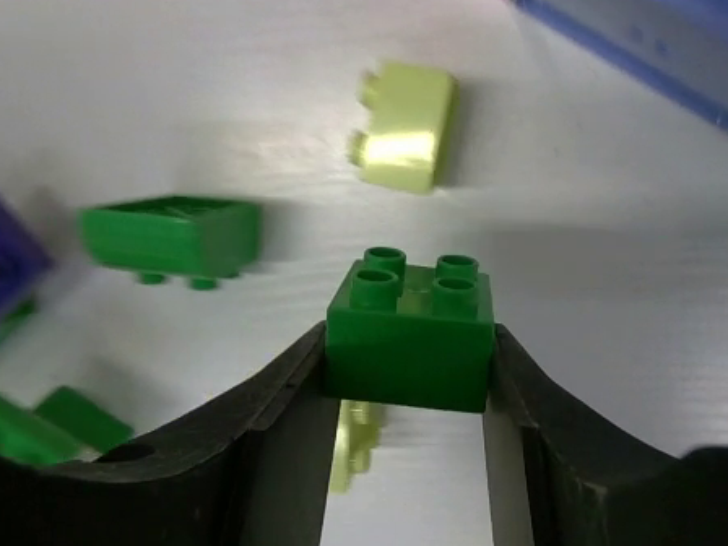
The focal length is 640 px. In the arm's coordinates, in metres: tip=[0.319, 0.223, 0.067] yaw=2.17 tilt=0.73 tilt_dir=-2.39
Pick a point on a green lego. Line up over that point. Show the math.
Green lego: pixel (408, 327)
Spot straight below the gripper: (410, 338)
Error right in the image ≈ 0.005 m
Error up in the image ≈ 0.010 m
Image right, in the arm's axes = (cos(yaw), sin(yaw)) = (cos(2.17), sin(2.17)) = (-0.564, 0.826)
Image up, in the arm's axes = (-sin(yaw), cos(yaw)) = (-0.826, -0.564)
Move = error right · image right + error up · image up = 0.005 · (-0.564, 0.826) + 0.010 · (-0.826, -0.564) = (-0.011, -0.002) m
Target = tip + move = (0.319, 0.223) + (-0.011, -0.002) = (0.308, 0.221) m
Distance to move = √((-0.011)² + (-0.002)²) = 0.011 m
Lined up to begin with (within 0.02 m)? 0.011 < 0.02, so yes
